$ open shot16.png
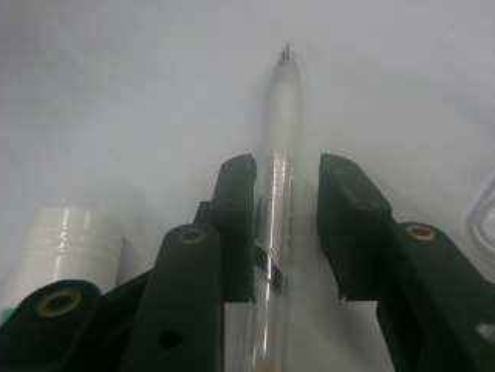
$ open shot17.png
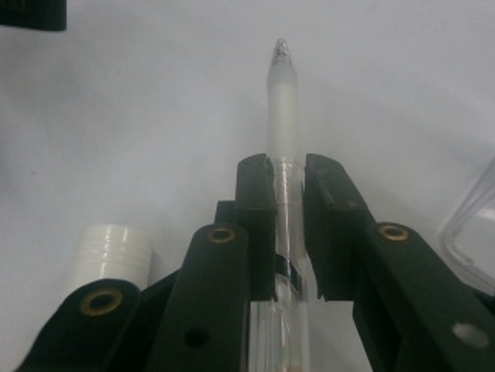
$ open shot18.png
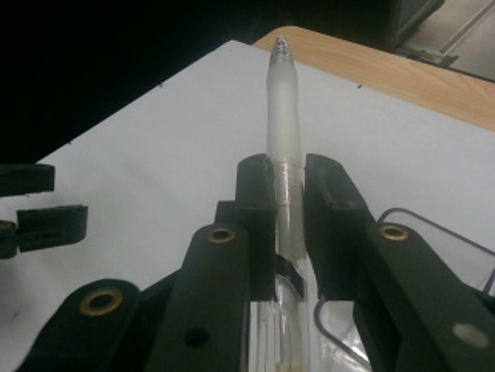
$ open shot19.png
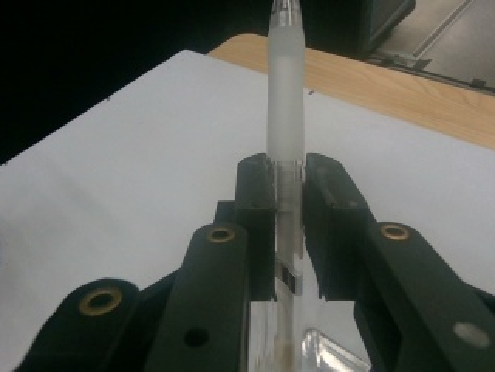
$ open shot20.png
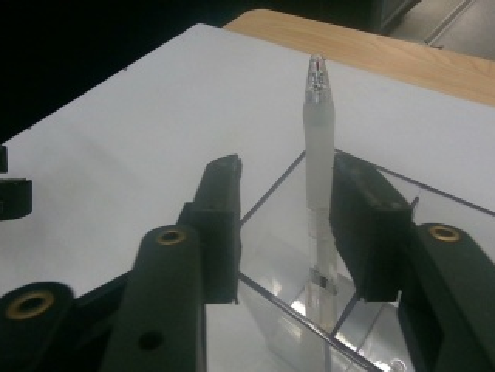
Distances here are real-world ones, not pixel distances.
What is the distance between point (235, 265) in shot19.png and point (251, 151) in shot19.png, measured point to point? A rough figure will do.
about 0.24 meters
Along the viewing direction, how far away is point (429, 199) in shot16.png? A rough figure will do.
about 0.11 meters
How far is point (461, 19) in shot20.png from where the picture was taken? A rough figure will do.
about 1.62 meters
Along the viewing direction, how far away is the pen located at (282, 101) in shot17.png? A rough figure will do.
about 0.11 meters
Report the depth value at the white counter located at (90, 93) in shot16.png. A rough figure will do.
about 0.14 meters
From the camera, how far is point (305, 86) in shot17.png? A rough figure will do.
about 0.17 meters
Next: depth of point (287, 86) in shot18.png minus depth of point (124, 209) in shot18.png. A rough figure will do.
about -0.18 meters
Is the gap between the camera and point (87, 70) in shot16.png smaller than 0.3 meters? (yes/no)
yes
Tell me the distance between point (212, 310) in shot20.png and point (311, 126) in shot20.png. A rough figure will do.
about 0.13 meters
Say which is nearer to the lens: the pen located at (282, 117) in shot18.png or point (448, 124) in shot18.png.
the pen located at (282, 117) in shot18.png
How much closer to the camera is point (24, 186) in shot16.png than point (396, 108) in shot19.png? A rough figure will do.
0.21 meters
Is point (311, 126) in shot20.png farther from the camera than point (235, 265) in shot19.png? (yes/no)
yes
